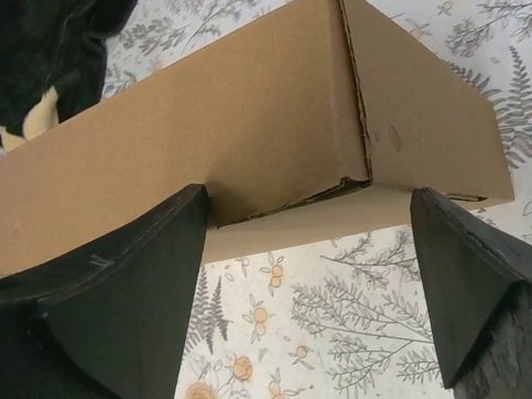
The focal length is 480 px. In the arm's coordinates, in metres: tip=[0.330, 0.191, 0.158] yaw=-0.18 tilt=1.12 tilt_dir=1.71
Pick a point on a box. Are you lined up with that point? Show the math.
Box: pixel (313, 112)
Where the gripper would land if it went straight down: (310, 198)
Gap right in the image ≈ 0.015 m
Gap up in the image ≈ 0.022 m
Image right, in the arm's axes = (cos(yaw), sin(yaw)) = (cos(-0.18), sin(-0.18)) = (0.984, -0.179)
Image up, in the arm's axes = (-sin(yaw), cos(yaw)) = (0.179, 0.984)
Move = gap right × image right + gap up × image up = 0.015 × (0.984, -0.179) + 0.022 × (0.179, 0.984) = (0.019, 0.019) m
Target = tip + move = (0.330, 0.191) + (0.019, 0.019) = (0.349, 0.210) m
Distance to move = √(0.019² + 0.019²) = 0.027 m
Lined up (within 0.02 m)? 0.027 ≥ 0.02, so no
